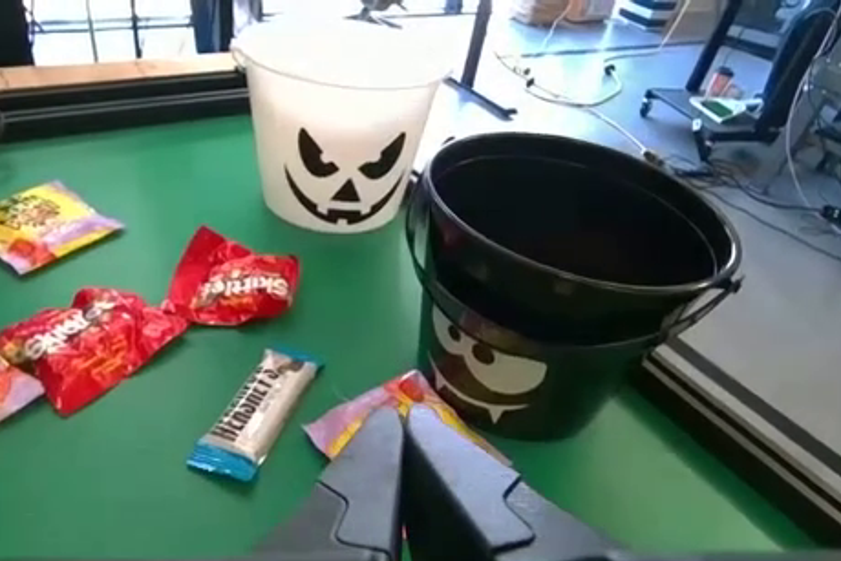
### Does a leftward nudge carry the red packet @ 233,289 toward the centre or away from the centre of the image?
Away from the centre.

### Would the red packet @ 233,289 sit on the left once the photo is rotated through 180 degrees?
No.

